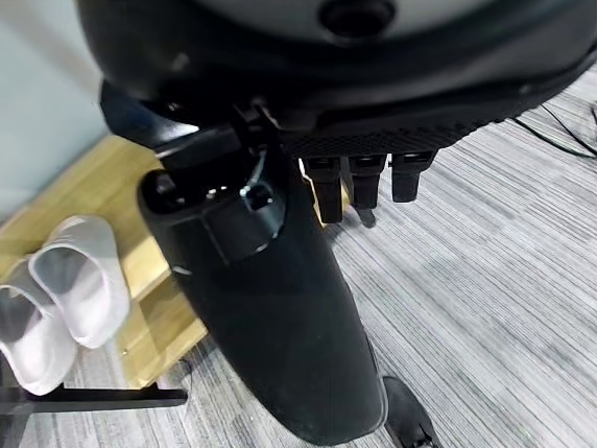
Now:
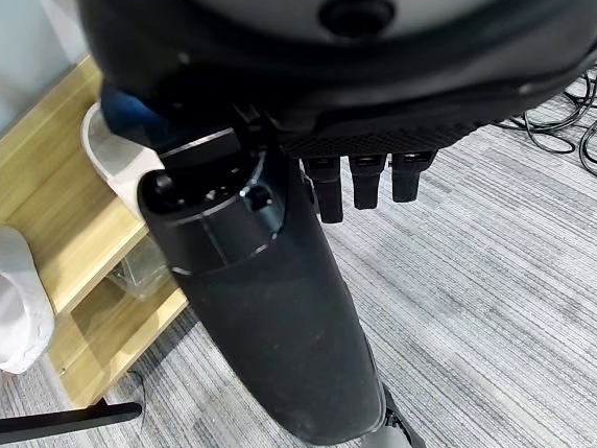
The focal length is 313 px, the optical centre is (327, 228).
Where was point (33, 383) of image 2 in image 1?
[95, 360]
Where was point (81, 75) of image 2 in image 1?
hidden
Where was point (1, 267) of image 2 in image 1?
[90, 252]
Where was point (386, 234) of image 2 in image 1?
[439, 255]
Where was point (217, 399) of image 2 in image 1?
hidden
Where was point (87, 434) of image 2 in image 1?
[136, 414]
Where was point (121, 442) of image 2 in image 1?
[166, 426]
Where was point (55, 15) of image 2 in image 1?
hidden
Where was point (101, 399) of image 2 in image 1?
[154, 382]
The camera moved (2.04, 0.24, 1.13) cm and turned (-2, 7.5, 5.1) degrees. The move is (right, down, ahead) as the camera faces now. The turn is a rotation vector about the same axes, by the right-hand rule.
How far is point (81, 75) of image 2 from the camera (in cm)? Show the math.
Same point in image 1: hidden, so can't triangulate
Depth: about 43.5 cm
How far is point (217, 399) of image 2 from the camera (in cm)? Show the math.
Same point in image 1: hidden, so can't triangulate
Depth: about 58.5 cm
